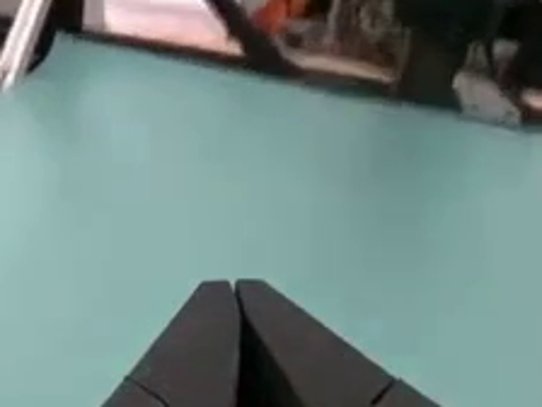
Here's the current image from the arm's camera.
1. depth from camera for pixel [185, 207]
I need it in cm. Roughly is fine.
50 cm
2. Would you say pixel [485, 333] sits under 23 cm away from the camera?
no
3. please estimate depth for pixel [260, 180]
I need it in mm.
553 mm
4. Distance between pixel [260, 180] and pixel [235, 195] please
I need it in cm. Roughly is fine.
3 cm
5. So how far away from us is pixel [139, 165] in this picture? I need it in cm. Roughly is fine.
54 cm
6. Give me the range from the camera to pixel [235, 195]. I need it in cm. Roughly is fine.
52 cm
